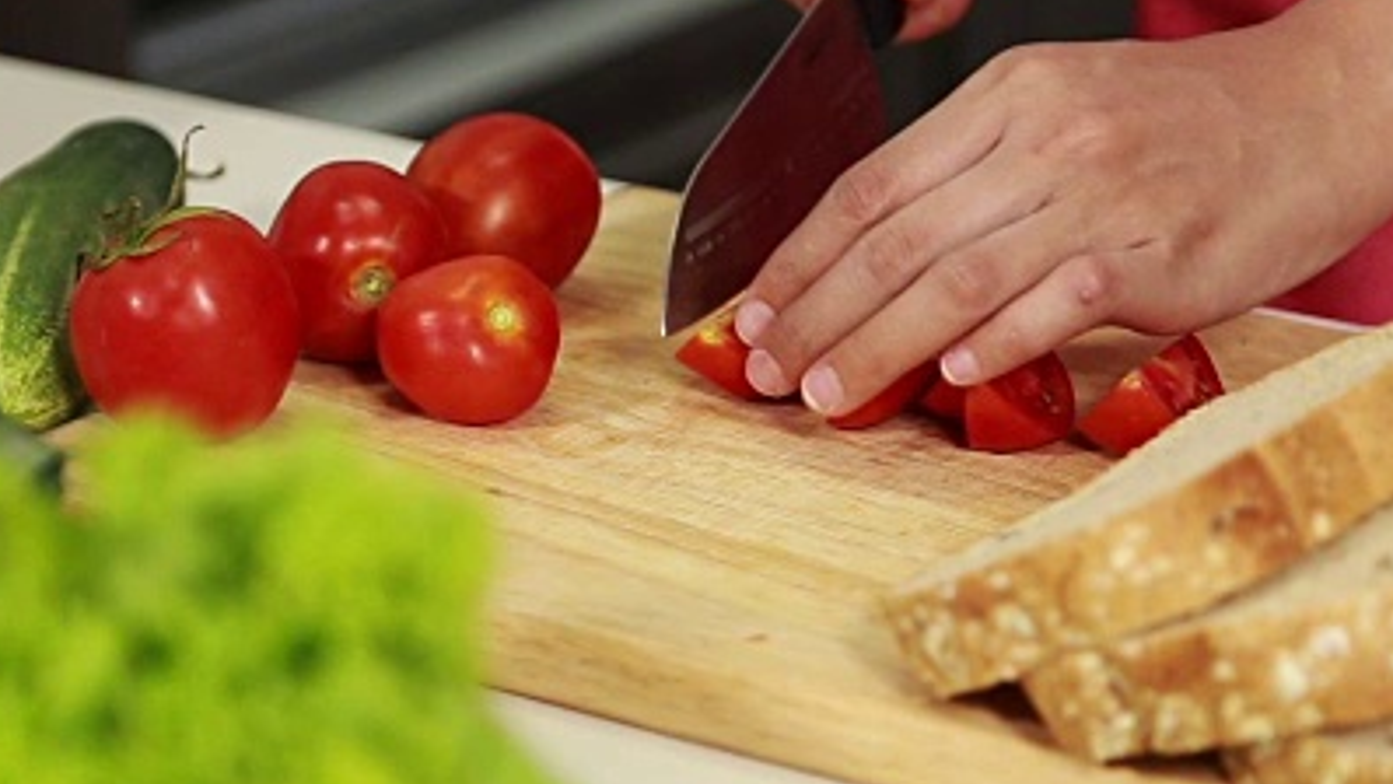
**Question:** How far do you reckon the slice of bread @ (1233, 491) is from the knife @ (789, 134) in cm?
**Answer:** 21.3 centimetres

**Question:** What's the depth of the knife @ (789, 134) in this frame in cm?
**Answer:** 107.2 centimetres

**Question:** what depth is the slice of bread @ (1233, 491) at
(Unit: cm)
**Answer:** 89.1 centimetres

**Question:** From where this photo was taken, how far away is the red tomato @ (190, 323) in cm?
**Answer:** 99.5 centimetres

